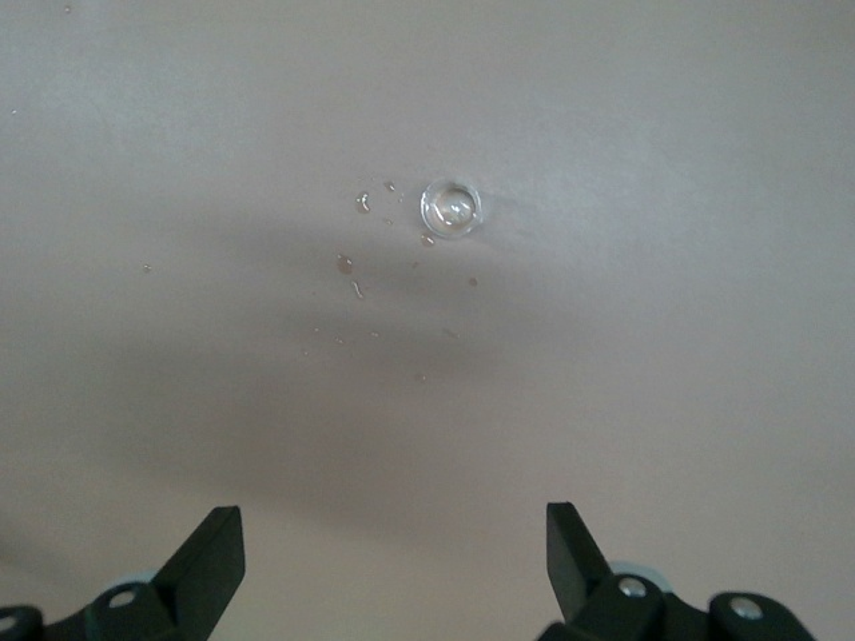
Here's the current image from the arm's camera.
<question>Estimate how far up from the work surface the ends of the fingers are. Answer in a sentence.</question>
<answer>The drop is 354 millimeters.</answer>
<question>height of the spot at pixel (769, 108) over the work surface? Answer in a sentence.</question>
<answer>Its height is 0 millimeters.</answer>
